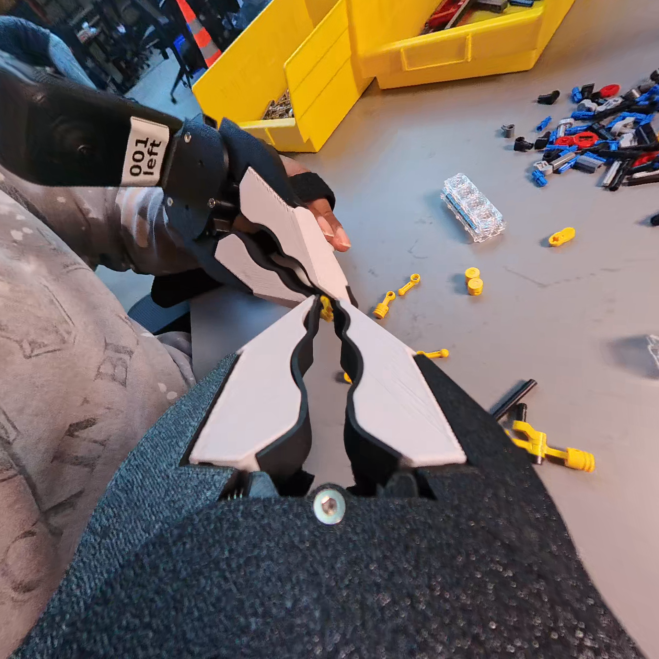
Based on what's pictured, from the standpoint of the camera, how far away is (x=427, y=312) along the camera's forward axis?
219mm

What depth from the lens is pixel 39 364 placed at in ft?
0.58

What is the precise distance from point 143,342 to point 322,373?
0.17 meters

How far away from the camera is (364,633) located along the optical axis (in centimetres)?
3.8

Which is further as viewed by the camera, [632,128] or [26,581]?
[632,128]

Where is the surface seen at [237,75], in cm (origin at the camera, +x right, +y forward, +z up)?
(-14.8, 44.3, 40.7)

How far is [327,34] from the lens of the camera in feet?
1.05

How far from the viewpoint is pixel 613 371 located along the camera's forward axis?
0.517ft

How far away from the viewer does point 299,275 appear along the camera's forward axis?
0.18 m

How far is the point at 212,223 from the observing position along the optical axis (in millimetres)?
184

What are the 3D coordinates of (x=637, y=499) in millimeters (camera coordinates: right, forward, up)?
(148, 133, -82)

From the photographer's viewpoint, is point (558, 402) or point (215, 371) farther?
point (558, 402)

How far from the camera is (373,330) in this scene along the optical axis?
109 mm

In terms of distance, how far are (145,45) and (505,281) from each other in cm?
613.7

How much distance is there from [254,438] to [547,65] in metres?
0.44

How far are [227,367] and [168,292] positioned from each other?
1.110ft

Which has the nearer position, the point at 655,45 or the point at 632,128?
the point at 632,128
